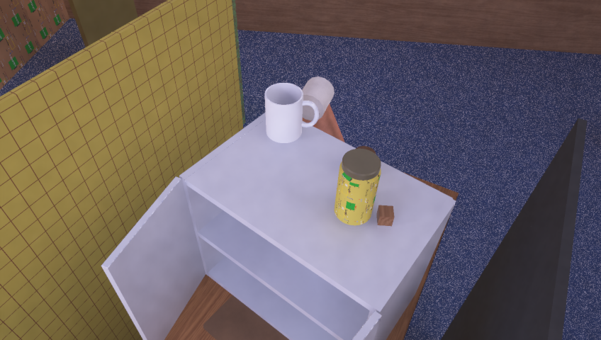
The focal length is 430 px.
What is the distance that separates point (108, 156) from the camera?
1.12m

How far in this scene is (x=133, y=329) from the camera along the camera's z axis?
1532 millimetres

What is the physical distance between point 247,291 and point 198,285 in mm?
133

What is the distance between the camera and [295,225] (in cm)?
81.1

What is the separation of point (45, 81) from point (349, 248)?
695 millimetres

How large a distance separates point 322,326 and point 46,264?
699 mm

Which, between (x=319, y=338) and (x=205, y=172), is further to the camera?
(x=319, y=338)

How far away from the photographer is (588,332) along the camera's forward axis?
6.752 ft

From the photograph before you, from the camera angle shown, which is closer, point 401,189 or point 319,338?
point 401,189

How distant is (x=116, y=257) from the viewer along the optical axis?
755 mm

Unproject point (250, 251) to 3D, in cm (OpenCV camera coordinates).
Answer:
(-11.3, 18.4, 98.3)

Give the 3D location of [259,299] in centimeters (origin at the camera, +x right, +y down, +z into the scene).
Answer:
(-10.5, 32.7, 109.7)

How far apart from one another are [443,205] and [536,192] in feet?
1.67

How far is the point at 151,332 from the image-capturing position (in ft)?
3.15

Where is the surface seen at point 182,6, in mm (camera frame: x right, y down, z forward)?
(-316, -439, 1162)

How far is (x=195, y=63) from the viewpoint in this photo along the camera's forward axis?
1.30 metres

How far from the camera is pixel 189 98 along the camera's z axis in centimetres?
133.7

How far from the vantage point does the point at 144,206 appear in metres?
1.33

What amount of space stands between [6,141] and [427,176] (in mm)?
2338

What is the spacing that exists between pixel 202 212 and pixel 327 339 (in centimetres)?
42.1
